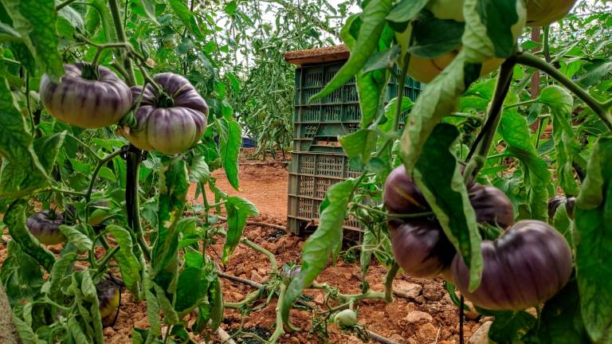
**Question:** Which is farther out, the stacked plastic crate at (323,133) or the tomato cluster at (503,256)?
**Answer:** stacked plastic crate

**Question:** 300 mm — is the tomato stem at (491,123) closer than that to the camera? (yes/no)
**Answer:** No.

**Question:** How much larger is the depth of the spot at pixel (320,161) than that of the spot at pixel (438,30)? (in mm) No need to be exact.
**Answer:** 1868

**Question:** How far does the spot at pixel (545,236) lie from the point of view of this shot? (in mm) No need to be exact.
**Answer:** 485

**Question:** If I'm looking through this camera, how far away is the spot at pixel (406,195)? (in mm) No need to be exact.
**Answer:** 547

